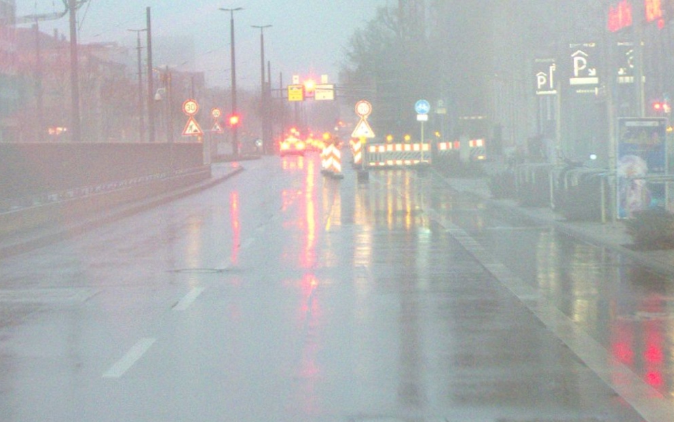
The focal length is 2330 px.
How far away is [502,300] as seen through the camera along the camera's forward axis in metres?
19.8

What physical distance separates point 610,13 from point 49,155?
18917 millimetres

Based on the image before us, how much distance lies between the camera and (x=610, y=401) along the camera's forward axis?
19790mm

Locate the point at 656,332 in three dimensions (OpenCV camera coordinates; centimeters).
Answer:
(270, 102, 1967)

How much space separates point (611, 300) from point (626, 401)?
0.86m

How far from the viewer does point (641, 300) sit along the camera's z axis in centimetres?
1975

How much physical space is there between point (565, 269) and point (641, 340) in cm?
88

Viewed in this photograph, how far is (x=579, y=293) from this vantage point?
64.6 ft

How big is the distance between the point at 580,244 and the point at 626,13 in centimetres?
199

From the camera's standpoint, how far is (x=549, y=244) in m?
19.8

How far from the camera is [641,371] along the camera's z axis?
19505mm

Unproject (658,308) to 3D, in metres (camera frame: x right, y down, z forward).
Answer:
(2.72, 0.82, 19.69)

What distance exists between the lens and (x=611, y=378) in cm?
1974

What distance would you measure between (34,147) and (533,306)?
16985 mm

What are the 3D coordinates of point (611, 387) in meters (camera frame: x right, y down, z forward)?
(2.31, 1.47, 19.66)

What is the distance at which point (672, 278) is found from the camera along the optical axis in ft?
64.2

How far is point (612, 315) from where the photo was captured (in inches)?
780
